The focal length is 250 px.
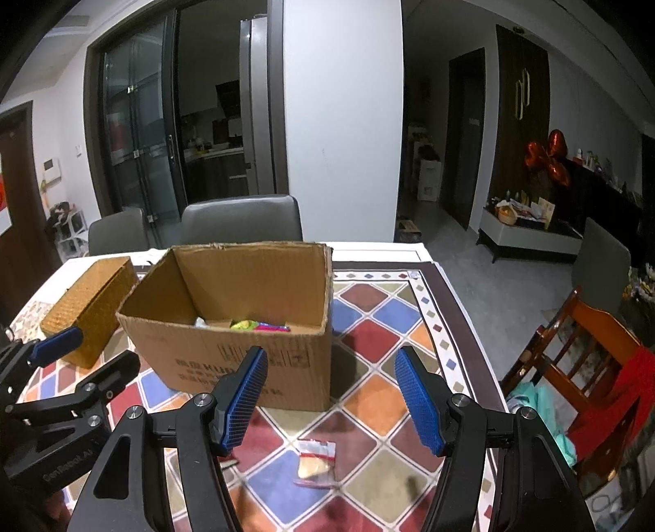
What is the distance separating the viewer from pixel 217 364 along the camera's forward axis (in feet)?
0.721

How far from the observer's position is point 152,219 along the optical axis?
4.809ft

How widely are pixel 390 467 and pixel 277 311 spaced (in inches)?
10.36

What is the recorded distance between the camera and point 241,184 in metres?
3.093

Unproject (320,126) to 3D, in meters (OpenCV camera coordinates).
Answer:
(-0.055, -0.770, 1.085)

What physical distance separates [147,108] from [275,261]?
5.611ft

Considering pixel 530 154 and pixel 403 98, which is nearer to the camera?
pixel 403 98

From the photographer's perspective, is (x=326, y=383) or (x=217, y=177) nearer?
(x=326, y=383)

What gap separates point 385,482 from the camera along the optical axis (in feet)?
0.658

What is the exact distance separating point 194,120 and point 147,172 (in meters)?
2.377

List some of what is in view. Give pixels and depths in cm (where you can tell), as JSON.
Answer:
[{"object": "wooden chair", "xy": [581, 356]}, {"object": "yellowish snack", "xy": [315, 460], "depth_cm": 21.7}]

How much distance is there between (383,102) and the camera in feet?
3.279

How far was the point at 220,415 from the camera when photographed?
6.9 centimetres

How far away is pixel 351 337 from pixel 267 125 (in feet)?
4.259

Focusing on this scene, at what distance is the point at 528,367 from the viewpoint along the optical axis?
340mm

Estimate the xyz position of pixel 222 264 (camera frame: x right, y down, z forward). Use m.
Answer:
(-0.148, -0.023, 0.322)

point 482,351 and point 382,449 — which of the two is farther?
point 482,351

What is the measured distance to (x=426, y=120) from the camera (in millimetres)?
3034
